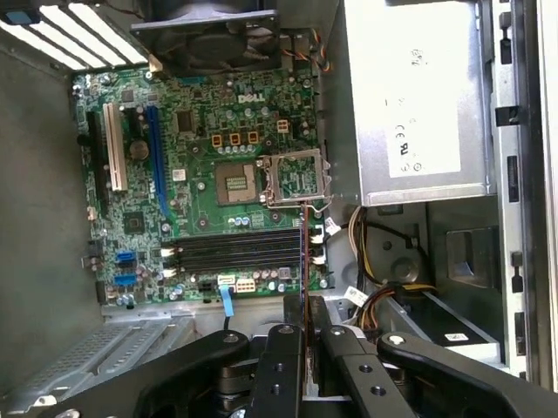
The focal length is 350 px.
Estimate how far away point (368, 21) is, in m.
0.202
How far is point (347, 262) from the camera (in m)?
0.366
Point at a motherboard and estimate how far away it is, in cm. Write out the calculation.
Pixel: (204, 167)
Edges: (86, 189), (326, 177)
Size in the image = √((326 - 86)² + (189 - 177)²) = 240 px
True size ≈ 24.8 cm
Distance from the camera = focal length · true size / size in the image = 350 · 24.8 / 240 = 36.2 cm
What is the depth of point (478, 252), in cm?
21.0
